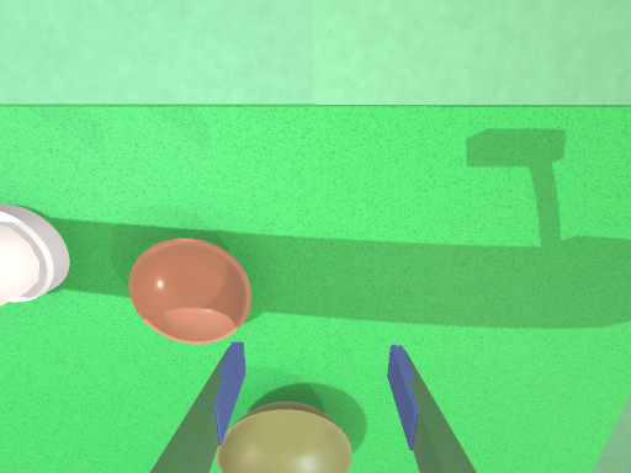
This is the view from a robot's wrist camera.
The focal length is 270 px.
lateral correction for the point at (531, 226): right
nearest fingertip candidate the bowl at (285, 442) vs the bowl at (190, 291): bowl at (190, 291)
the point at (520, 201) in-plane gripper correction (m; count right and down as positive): (+0.189, -0.057)
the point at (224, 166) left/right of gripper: left
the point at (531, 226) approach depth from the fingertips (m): 0.143
